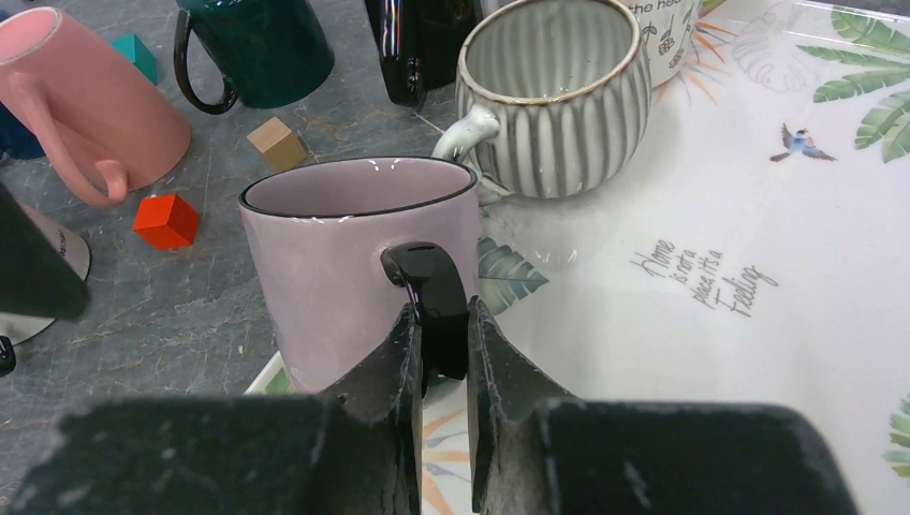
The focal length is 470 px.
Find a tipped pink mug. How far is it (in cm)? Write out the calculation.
Pixel: (86, 108)
Opposite edges: (36, 138), (127, 59)
Size in the image = sqrt((127 - 36)^2 + (138 - 59)^2) = 121 px
Physical size ≈ 7.9 cm
Distance from the camera = focal length * physical size / size in the image = 470 * 7.9 / 121 = 30.7 cm
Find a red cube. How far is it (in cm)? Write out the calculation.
Pixel: (166, 220)
Opposite edges: (158, 248), (176, 194)
Size in the image = sqrt((176 - 158)^2 + (248 - 194)^2) = 57 px
Physical size ≈ 3.8 cm
Distance from the camera = focal length * physical size / size in the image = 470 * 3.8 / 57 = 31.3 cm
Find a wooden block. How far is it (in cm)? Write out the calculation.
Pixel: (276, 143)
Opposite edges: (264, 157), (294, 132)
Size in the image = sqrt((294 - 264)^2 + (157 - 132)^2) = 39 px
Physical size ≈ 2.6 cm
Distance from the camera = focal length * physical size / size in the image = 470 * 2.6 / 39 = 31.3 cm
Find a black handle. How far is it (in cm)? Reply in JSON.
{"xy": [435, 306], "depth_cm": 12.6}
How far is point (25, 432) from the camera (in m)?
0.26
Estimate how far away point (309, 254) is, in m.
0.14
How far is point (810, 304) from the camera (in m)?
0.21
